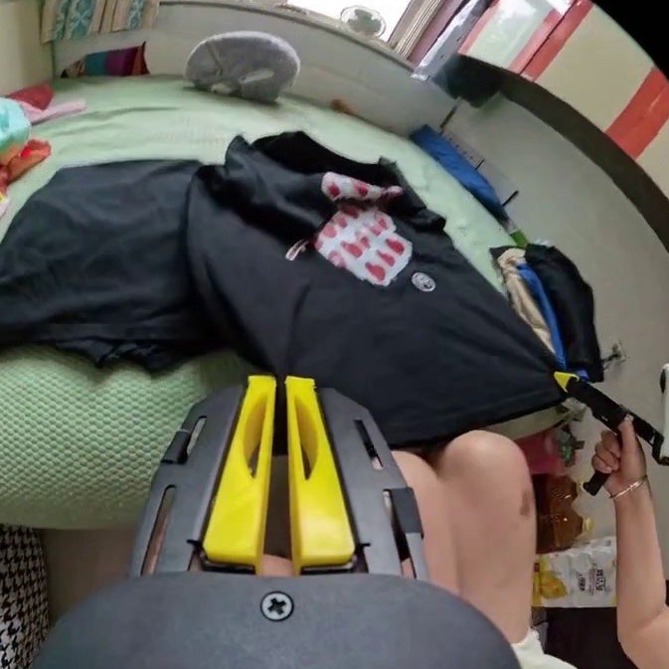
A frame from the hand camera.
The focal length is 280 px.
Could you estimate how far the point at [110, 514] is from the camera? 18.0 centimetres.
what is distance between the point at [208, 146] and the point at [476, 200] 139.5 centimetres.
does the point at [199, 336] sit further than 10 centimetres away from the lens Yes.
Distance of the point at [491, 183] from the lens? 147.4 centimetres.
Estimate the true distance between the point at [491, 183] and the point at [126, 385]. 197.1 centimetres.
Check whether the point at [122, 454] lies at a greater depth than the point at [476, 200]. No.
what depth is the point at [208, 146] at 51.2 centimetres.
